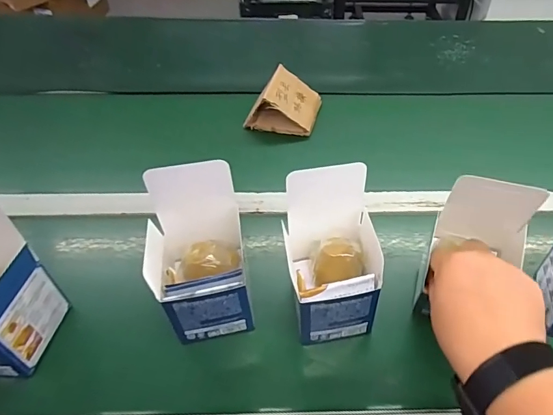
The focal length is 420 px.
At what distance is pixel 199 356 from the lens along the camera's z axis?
1.803 ft

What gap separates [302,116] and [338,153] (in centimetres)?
22.2

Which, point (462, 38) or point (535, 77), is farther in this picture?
point (462, 38)

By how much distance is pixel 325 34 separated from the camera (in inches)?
38.30

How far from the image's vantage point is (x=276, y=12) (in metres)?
2.028

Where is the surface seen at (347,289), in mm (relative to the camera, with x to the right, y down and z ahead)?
(71, 78, 408)

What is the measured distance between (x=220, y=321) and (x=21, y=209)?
1.004ft

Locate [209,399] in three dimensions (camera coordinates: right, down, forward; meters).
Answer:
(-0.077, 0.230, 0.542)

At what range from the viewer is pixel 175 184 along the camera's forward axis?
16.55 inches

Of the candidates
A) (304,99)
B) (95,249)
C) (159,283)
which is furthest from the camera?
(304,99)

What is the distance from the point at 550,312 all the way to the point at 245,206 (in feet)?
1.302

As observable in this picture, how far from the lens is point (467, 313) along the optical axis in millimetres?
313

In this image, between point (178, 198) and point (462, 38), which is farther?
point (462, 38)

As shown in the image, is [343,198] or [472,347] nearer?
[472,347]

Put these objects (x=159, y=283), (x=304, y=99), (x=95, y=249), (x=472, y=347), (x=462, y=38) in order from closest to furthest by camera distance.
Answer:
(x=472, y=347) → (x=159, y=283) → (x=95, y=249) → (x=304, y=99) → (x=462, y=38)

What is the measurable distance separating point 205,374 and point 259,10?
1.903 metres

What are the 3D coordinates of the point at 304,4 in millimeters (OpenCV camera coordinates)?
(143, -995, 1965)

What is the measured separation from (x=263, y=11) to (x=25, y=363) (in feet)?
6.349

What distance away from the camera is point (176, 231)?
0.468 metres

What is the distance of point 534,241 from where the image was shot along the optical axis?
0.526 metres

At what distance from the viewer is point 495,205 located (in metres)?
0.369

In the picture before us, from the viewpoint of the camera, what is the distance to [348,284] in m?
0.407

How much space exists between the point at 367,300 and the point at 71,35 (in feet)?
2.990
